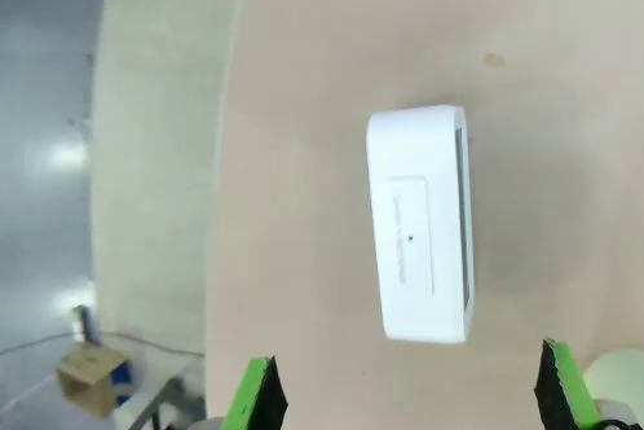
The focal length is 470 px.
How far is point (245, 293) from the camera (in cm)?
36.6
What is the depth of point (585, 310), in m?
0.30
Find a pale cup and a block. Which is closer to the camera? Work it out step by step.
Pale cup: at (625, 373), depth ≈ 28.4 cm
Block: at (424, 222), depth ≈ 24.5 cm
Comparison: 24.5 < 28.4
Closer: block
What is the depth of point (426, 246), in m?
0.25
